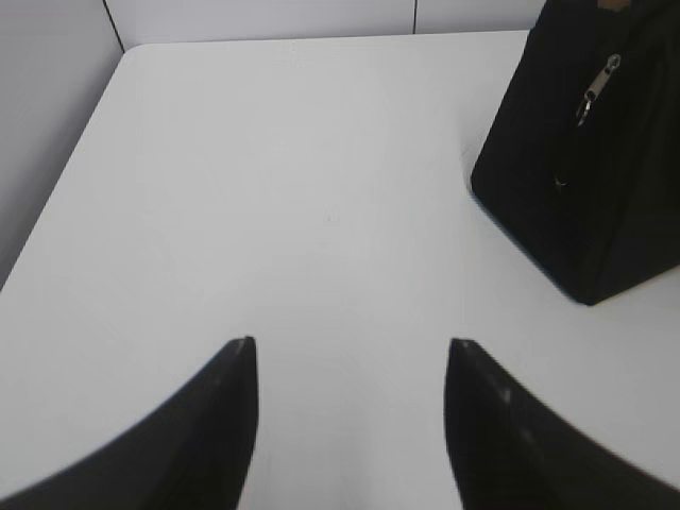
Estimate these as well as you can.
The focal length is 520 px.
The point at (602,152) appears at a camera distance of 12.8 inches.
The estimated depth of the point at (362,49) from the camera is 26.8 inches.
Between the point at (137,45) and the point at (204,318), the more distant from the lens is the point at (137,45).
A straight line from the point at (602,152) to the point at (137,45) would be 24.6 inches long.
